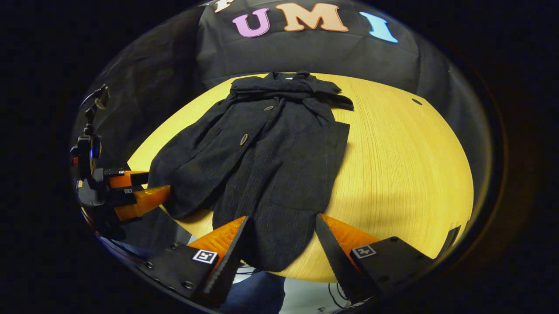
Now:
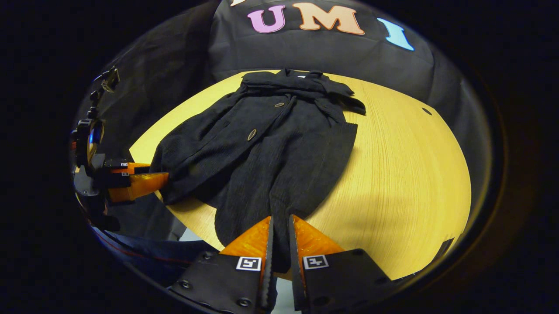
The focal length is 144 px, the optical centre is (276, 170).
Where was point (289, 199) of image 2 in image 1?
[286, 201]
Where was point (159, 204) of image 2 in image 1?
[162, 214]
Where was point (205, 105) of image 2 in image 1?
[198, 114]
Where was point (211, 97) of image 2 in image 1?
[203, 106]
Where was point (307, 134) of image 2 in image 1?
[297, 135]
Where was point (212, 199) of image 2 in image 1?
[211, 205]
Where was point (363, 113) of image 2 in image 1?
[351, 109]
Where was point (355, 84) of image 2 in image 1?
[342, 81]
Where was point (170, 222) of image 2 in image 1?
[175, 231]
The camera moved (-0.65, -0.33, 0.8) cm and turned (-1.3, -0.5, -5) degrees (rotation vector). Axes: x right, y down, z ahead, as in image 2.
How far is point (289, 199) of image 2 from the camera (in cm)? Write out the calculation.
In image 1: (286, 201)
Lens distortion: small
Corrected for the turn = (286, 201) rotated by (1.3, 0.5, 5) degrees = (285, 198)
Parallax in x = 285 − 289 = -4 px, too small to triangulate
Estimated depth ≈ 14.1 cm
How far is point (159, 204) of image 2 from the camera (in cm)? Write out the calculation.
In image 1: (162, 214)
Lens distortion: too large to triangulate
Estimated depth ≈ 81.0 cm
